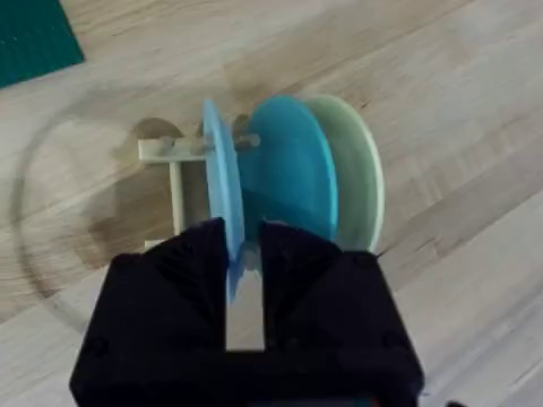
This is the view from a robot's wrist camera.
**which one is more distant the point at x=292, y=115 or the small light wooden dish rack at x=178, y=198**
The small light wooden dish rack at x=178, y=198.

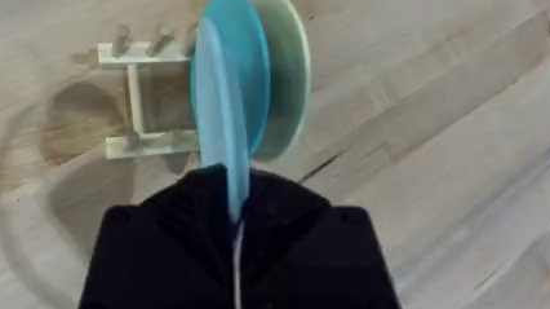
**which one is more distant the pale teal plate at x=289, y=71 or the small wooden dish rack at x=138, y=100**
The small wooden dish rack.

